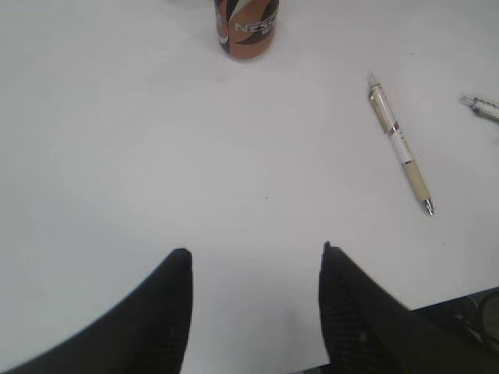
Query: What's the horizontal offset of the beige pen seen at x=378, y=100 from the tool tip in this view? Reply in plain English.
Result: It comes to 4.8 inches right.
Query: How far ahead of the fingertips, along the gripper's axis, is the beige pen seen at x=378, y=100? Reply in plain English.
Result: It's 11.1 inches.
